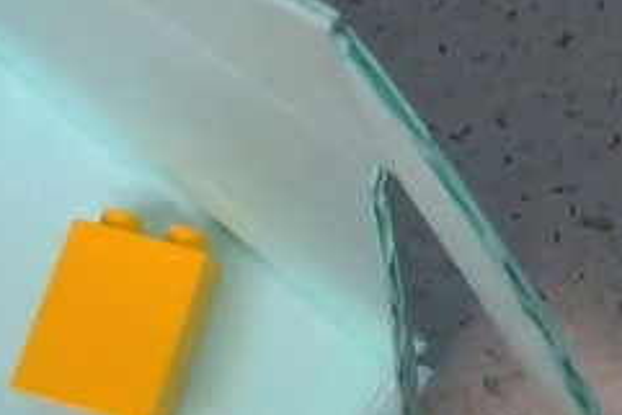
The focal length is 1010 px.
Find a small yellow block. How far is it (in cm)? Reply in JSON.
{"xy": [114, 336], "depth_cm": 21.2}
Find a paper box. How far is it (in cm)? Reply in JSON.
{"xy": [1, 125], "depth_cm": 24.7}
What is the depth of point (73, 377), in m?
0.210
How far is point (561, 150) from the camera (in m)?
0.243
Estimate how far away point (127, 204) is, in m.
0.239
